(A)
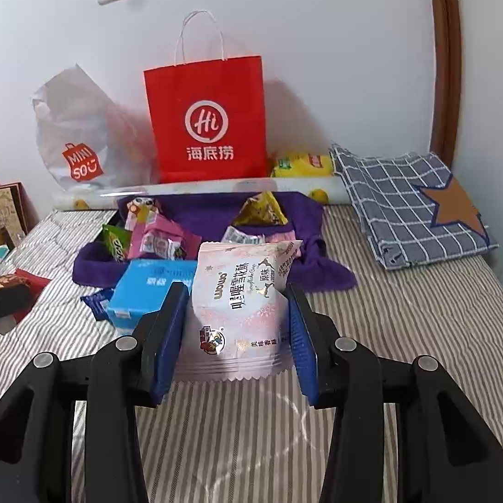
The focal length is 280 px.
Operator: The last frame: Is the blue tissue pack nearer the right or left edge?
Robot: left
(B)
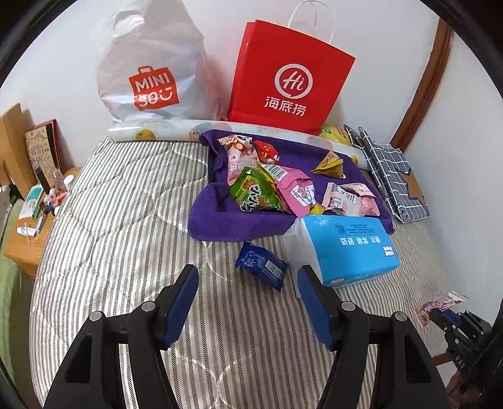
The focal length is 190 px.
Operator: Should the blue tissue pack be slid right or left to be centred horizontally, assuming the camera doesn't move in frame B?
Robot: left
